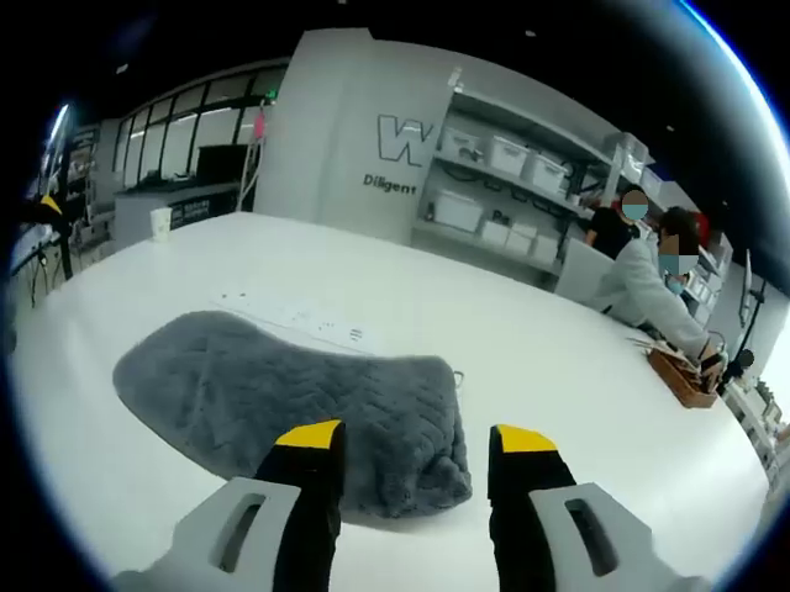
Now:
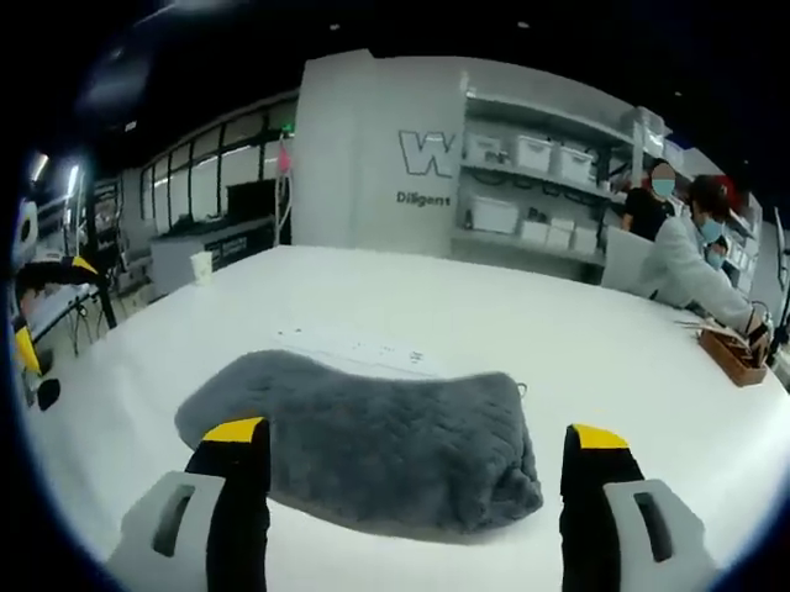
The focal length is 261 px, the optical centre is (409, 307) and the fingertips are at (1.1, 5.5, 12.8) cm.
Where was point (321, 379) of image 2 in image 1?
[257, 345]
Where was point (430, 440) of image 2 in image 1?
[358, 418]
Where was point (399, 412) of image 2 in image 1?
[330, 387]
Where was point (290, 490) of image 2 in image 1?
[214, 456]
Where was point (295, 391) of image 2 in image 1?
[229, 355]
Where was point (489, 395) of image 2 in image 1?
[424, 379]
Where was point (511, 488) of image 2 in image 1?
[437, 475]
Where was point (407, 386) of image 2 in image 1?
[341, 361]
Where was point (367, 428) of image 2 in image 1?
[295, 400]
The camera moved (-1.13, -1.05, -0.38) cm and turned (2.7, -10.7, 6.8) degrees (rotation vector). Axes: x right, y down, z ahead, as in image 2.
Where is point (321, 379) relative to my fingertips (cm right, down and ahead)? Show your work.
In image 1: (257, 345)
Lens distortion: too large to triangulate
Depth ~ 26.5 cm
Right of the camera ~ -9.6 cm
Down from the camera ~ 7.9 cm
Offset = (right, down, depth) - fingertips = (-9.6, 7.9, 26.5) - (1.1, 5.5, 12.8) = (-10.7, 2.4, 13.7) cm
Would the fingertips close on that exact spot? no
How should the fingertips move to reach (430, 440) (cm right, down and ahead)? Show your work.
In image 1: (358, 418)
Lens distortion: too large to triangulate
Depth ~ 19.9 cm
Right of the camera ~ 1.7 cm
Down from the camera ~ 11.3 cm
Offset = (right, down, depth) - fingertips = (1.7, 11.3, 19.9) - (1.1, 5.5, 12.8) = (0.6, 5.8, 7.1) cm
Would the fingertips close on that exact spot? no
